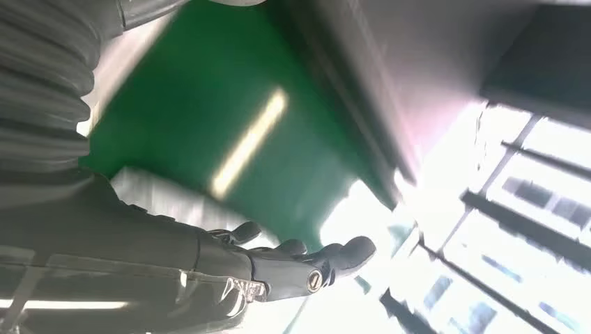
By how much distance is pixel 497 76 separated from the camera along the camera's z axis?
1.267 ft

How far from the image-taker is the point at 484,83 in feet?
1.308
